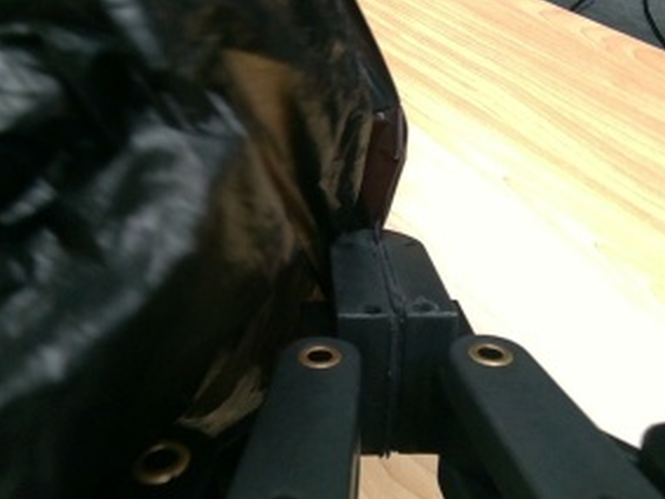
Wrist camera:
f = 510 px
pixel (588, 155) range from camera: 356 millimetres
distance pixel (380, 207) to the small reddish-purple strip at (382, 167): 11 millimetres
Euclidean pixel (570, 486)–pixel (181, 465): 41 millimetres
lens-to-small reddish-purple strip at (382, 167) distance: 122 millimetres
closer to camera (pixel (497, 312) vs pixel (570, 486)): Pixel (570, 486)
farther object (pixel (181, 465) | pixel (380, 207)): Pixel (380, 207)
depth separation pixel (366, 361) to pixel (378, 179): 43 millimetres
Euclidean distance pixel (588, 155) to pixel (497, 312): 141 millimetres
